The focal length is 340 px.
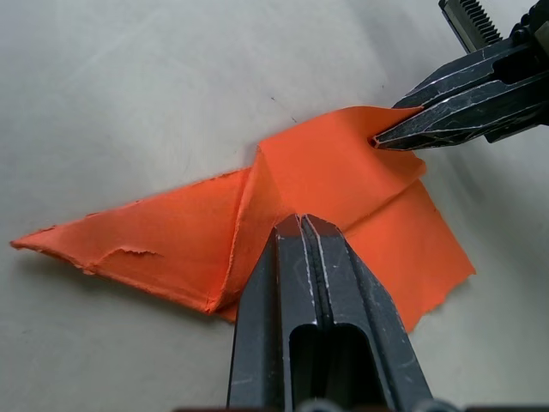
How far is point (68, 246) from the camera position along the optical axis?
75 mm

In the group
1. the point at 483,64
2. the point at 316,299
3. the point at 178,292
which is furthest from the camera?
the point at 483,64

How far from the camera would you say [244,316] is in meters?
0.063

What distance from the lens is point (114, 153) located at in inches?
3.58

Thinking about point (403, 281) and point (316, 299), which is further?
point (403, 281)

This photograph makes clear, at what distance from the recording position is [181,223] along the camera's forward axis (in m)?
0.089

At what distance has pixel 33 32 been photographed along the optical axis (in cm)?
9.1

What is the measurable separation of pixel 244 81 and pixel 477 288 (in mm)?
133

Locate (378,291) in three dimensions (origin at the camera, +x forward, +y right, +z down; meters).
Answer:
(0.068, 0.021, 0.017)

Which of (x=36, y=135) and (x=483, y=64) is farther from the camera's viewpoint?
(x=483, y=64)

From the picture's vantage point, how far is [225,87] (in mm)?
119

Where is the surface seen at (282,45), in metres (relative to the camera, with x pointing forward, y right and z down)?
(0.141, 0.003, -0.066)

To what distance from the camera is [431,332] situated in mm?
128

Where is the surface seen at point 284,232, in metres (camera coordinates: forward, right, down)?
(0.083, 0.002, 0.007)

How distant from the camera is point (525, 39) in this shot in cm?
13.5

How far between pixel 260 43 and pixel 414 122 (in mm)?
70

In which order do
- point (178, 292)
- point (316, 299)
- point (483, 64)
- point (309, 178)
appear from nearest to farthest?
point (316, 299) < point (178, 292) < point (309, 178) < point (483, 64)

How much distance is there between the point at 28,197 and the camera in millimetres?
77

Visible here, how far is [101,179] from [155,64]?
4.4cm

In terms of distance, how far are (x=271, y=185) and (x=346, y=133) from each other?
4.7cm

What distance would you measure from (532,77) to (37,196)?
174mm

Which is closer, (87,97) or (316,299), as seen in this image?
(316,299)

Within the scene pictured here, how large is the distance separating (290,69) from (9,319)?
122 mm
